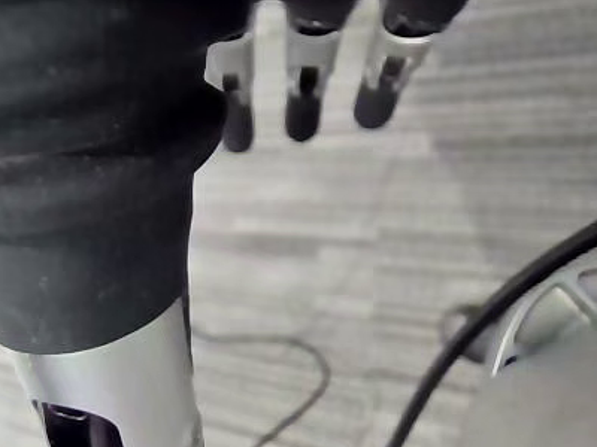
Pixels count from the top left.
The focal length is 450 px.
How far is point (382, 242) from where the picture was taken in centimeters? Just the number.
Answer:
58.8
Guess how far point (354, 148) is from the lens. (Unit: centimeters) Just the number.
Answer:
60.4
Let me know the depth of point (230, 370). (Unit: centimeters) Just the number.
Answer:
65.6
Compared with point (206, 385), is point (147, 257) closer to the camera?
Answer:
Yes
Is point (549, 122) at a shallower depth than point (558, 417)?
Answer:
No
